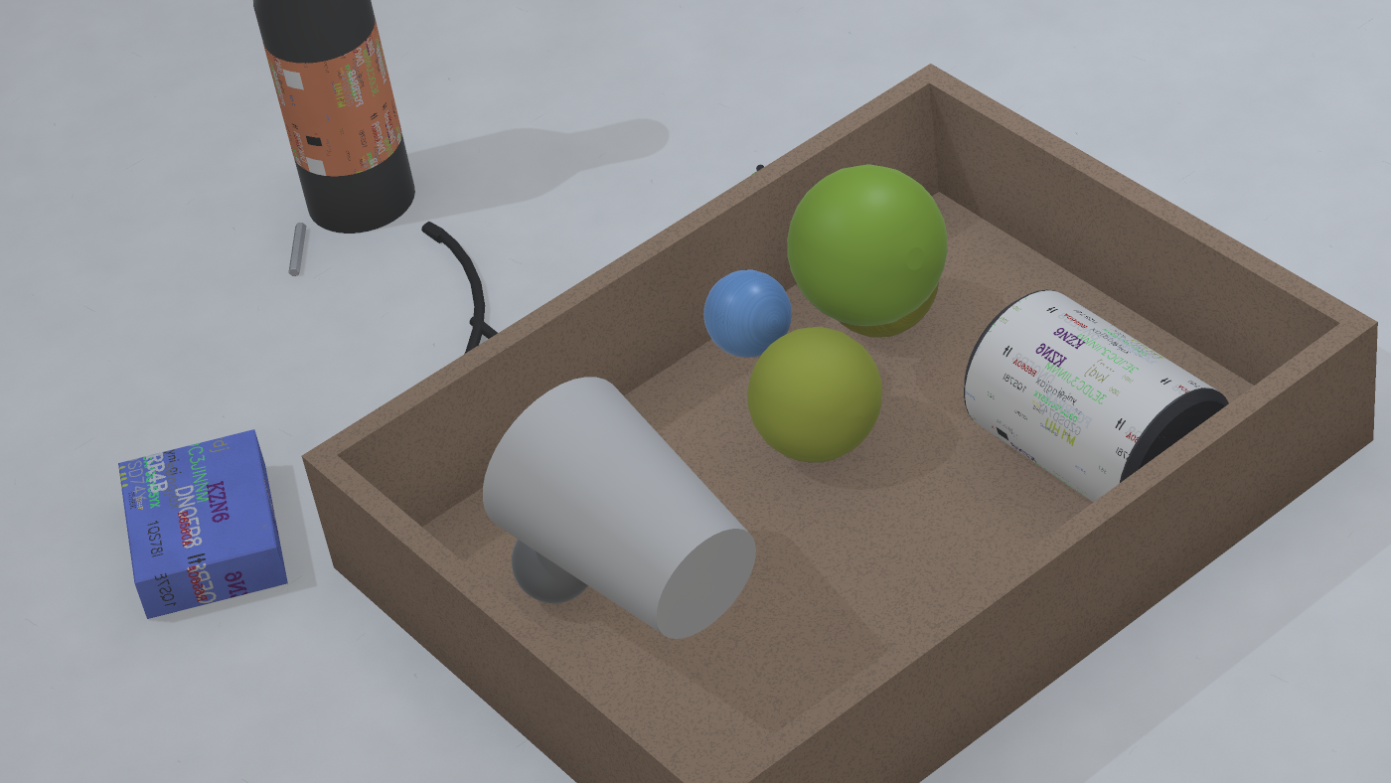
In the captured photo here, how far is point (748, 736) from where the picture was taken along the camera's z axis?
1353 millimetres

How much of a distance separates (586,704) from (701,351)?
30.6cm

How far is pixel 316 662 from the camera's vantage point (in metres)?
1.42

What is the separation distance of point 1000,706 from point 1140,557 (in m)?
0.09

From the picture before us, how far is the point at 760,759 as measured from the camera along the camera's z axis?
1.25 meters

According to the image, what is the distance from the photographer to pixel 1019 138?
1.53 meters

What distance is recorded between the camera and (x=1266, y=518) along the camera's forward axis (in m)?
1.41

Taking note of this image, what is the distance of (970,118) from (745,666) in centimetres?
33.6

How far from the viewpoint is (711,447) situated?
4.899 ft

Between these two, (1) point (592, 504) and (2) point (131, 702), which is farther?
(2) point (131, 702)

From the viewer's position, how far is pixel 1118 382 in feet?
4.54

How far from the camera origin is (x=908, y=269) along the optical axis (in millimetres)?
1431

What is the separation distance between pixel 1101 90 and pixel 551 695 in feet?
1.78

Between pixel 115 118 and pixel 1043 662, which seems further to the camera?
pixel 115 118

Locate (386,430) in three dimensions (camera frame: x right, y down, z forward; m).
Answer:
(-0.145, 0.018, 1.429)

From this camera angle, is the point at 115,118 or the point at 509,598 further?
the point at 115,118

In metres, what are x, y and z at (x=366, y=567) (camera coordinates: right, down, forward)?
(-0.154, 0.083, 1.428)
